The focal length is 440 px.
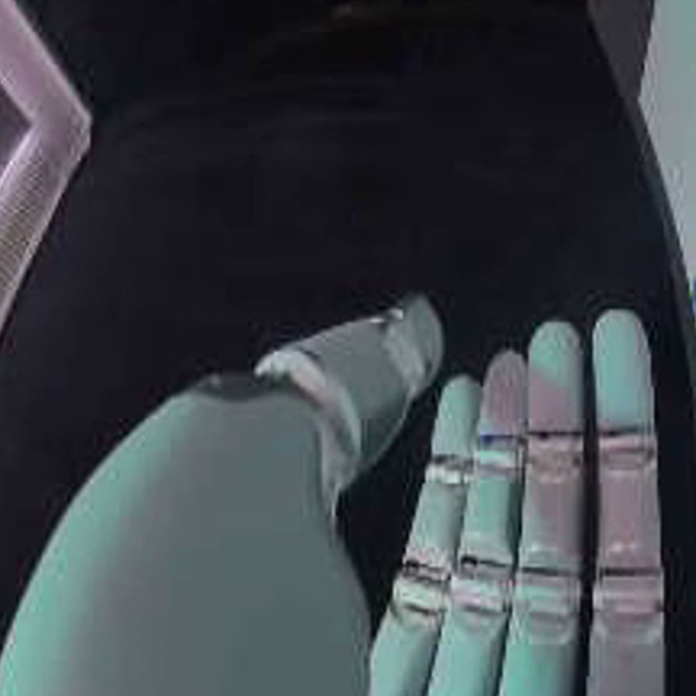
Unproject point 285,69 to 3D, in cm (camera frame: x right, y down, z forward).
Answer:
(-17.3, -65.8, 122.5)

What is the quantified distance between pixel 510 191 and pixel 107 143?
1.411 m

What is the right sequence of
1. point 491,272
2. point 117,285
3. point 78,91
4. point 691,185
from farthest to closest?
point 78,91
point 117,285
point 491,272
point 691,185

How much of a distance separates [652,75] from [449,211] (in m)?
0.527

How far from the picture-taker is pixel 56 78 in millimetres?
1385

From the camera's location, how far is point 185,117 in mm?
1307

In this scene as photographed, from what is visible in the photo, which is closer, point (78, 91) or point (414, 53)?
point (414, 53)

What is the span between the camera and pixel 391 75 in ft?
3.458

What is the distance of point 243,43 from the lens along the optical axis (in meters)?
1.357

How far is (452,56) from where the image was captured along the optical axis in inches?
40.45

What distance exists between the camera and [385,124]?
979mm

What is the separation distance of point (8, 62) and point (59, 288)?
2.620 ft

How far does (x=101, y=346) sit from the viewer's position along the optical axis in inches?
39.15

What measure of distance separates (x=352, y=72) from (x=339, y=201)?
0.391 m

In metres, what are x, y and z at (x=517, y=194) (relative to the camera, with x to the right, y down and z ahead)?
(0.308, -0.237, 0.787)

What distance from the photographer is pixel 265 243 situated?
929 mm

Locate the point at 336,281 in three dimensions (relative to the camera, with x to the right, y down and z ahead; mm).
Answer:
(-21, -98, 826)

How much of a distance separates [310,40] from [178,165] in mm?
490

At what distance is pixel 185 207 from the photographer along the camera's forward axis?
1.091 m

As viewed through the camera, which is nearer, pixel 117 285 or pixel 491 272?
pixel 491 272

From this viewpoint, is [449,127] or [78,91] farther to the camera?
[78,91]

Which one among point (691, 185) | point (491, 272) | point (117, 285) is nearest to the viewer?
point (691, 185)

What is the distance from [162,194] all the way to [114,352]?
1.310ft
